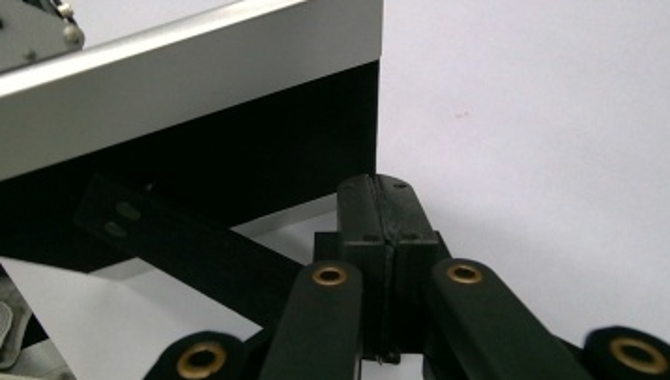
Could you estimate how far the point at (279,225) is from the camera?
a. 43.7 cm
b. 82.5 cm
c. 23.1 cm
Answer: c.
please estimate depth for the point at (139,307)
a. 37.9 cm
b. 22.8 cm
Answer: b.
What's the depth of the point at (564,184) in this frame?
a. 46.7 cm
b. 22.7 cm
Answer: b.
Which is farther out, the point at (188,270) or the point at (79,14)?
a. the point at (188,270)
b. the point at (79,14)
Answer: b.
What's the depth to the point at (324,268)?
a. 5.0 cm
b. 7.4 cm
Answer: b.
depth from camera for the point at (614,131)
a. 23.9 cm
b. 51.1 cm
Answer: a.
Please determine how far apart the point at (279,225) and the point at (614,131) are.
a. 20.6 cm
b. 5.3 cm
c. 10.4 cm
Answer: a.
